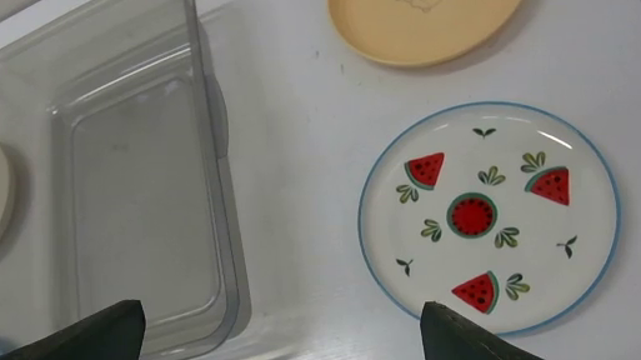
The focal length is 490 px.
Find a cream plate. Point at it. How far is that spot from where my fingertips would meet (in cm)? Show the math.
Where the fingertips would meet: at (279, 314), depth ≈ 14.9 cm
Cream plate: at (491, 208), depth ≈ 42.1 cm
Ahead = object depth − fingertip depth = 42.1 − 14.9 = 27.2 cm
Right of the fingertips ≈ 17.2 cm
Down from the fingertips ≈ -5.6 cm
Distance = √(ahead² + right² + down²) = √(27.2² + 17.2² + (-5.6)²) = 32.7 cm
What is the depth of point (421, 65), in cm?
46.9
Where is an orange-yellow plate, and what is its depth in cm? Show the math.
Pixel: (405, 10)
Edges: (330, 10), (514, 10)
Size in the image = 514 − 330 = 184 px
Actual size ≈ 18.1 cm
Distance from the camera = focal length × actual size / size in the image = 490 × 18.1 / 184 = 48.2 cm
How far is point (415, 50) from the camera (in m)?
0.485
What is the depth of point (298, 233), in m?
0.484
